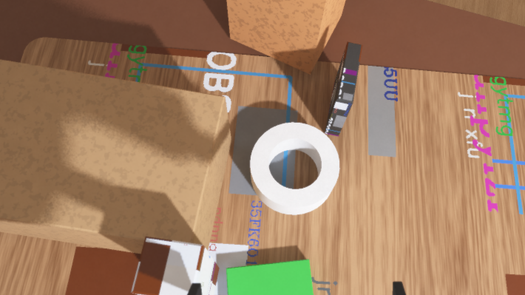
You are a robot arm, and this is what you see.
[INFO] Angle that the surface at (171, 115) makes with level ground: 0°
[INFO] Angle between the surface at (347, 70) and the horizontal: 1°
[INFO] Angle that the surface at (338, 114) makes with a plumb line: 0°
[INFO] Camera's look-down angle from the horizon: 69°
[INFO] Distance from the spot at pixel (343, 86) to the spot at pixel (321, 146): 4 centimetres
